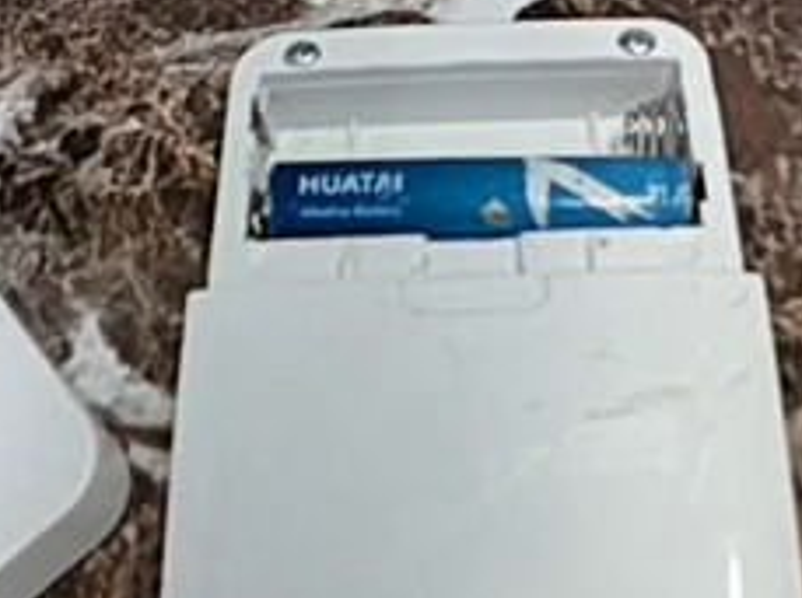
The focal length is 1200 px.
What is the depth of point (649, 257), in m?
0.112
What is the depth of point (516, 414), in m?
0.103
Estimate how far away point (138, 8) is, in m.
0.155
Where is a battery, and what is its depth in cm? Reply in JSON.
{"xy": [358, 197], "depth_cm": 11.7}
